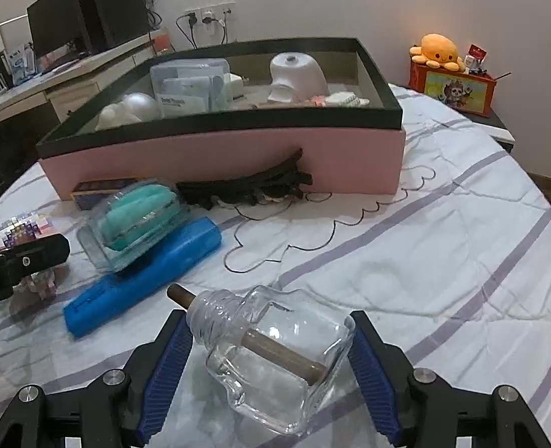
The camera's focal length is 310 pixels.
Find the real distance, not the image one, between the blue case near (142, 282) and the black hair clip near (242, 191). (Unit: cm) Return JSON.

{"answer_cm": 8.4}

Find the real distance, not the image one, between the spot at pixel (396, 259) and the spot at pixel (214, 361). (Unit: cm) Return JSON.

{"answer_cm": 10.5}

Find the real distance, not the image one, between the spot at pixel (167, 266) and the spot at pixel (80, 65). (Unit: cm) Return JSON.

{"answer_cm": 118.0}

